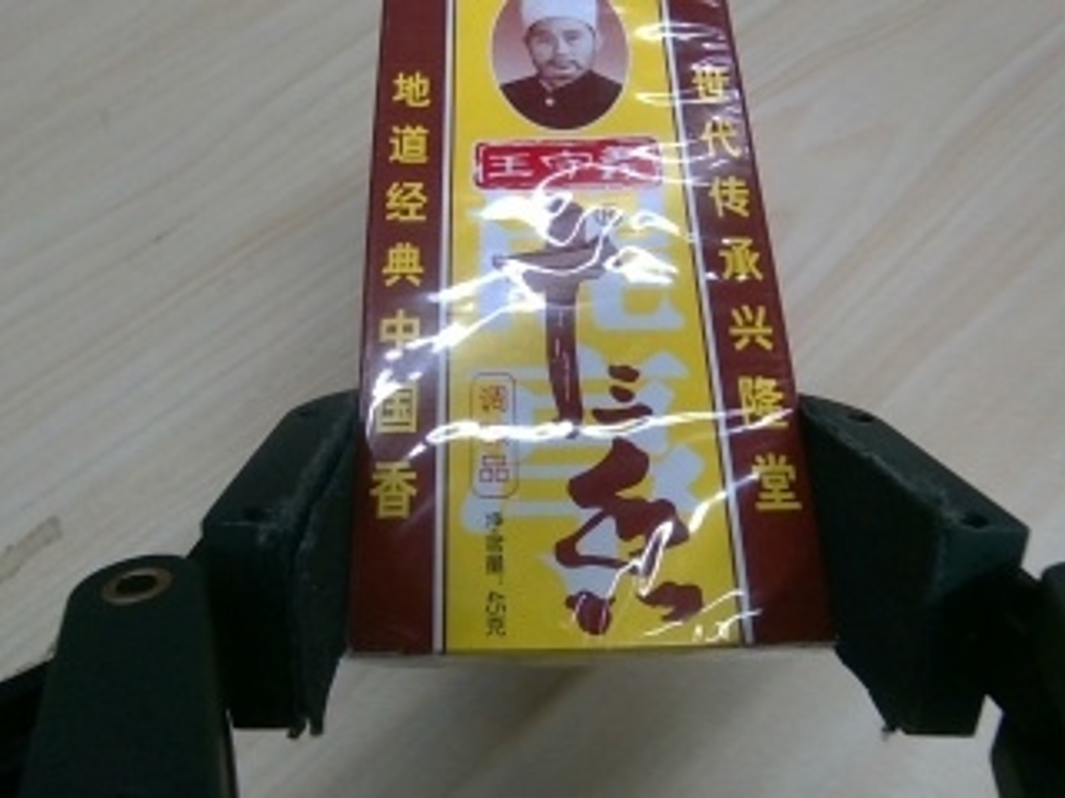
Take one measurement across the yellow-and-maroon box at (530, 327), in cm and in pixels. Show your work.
Actual size ≈ 5.1 cm
Endpoints: (364, 327), (783, 327)
Size in the image = 783 - 364 = 419 px
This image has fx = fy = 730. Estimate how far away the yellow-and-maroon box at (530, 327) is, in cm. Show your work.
Distance = focal length × actual size / size in the image = 730 × 5.1 / 419 = 8.9 cm
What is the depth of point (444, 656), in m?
0.076
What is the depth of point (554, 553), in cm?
7.8
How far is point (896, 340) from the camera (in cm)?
16.8
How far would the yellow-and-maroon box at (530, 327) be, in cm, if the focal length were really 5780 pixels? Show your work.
Distance = focal length × actual size / size in the image = 5780 × 5.1 / 419 = 70.4 cm
